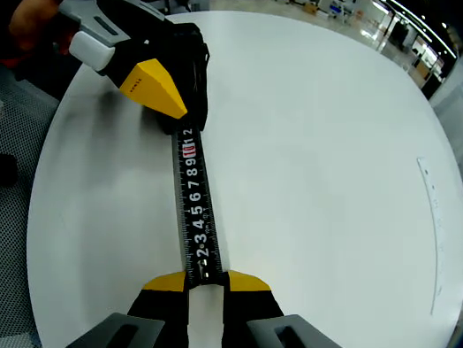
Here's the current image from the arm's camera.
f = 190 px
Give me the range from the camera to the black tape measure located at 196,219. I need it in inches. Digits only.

4.7

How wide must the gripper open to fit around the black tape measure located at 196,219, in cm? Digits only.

2.3

